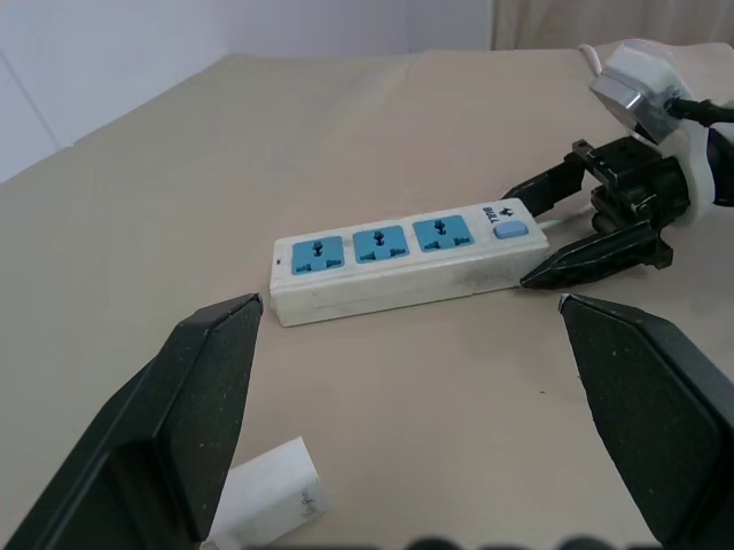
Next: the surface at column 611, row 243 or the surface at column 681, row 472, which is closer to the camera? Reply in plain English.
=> The surface at column 681, row 472 is the nearer one.
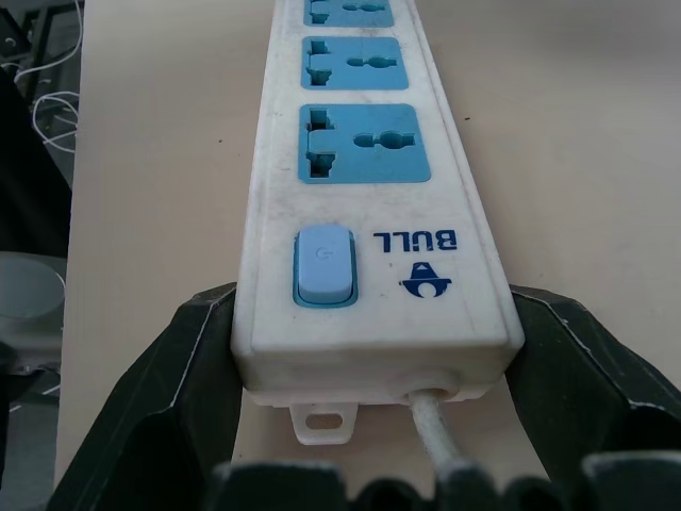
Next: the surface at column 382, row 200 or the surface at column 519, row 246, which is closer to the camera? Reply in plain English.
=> The surface at column 382, row 200 is the nearer one.
